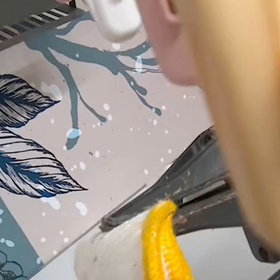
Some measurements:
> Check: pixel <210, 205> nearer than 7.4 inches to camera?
Yes.
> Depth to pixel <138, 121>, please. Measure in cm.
About 82.4 centimetres.
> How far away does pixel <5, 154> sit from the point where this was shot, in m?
About 0.653 metres.
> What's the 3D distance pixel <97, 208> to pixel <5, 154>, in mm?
About 202 millimetres.
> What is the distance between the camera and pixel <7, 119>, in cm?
About 65.3 centimetres.
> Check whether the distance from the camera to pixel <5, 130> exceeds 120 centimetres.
No.
